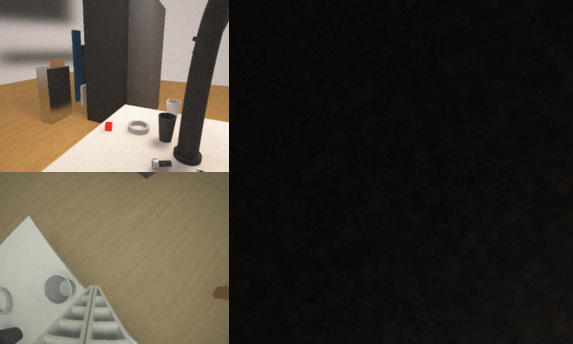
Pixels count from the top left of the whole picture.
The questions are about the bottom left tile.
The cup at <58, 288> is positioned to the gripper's left.
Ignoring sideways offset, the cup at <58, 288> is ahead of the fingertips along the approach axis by 22.2 cm.
